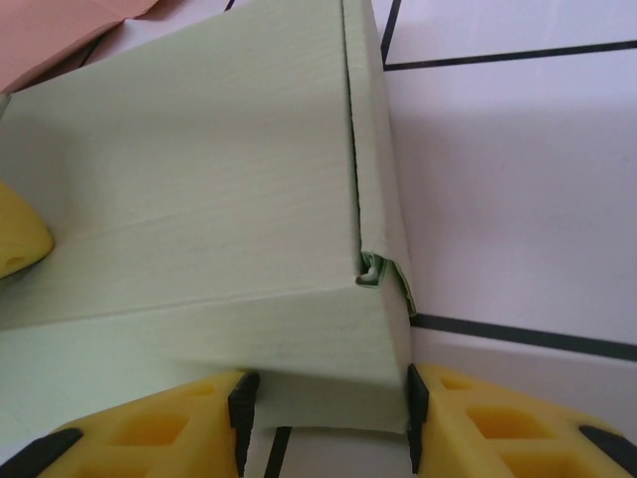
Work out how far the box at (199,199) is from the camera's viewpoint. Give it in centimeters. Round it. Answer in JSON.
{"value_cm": 10}

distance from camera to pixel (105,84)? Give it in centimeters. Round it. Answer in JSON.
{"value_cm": 15}

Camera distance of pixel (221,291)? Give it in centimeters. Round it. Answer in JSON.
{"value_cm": 8}

